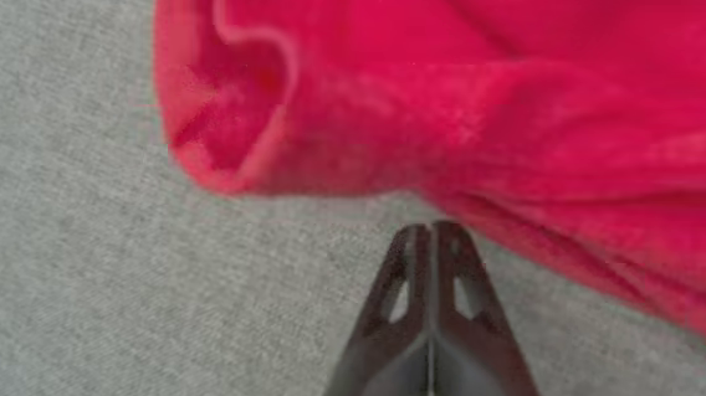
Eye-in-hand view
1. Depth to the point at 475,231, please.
11.3 cm
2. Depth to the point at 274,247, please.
12.9 cm
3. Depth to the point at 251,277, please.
12.9 cm
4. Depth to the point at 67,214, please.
15.3 cm
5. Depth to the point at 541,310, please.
10.7 cm
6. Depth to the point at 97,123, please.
15.4 cm
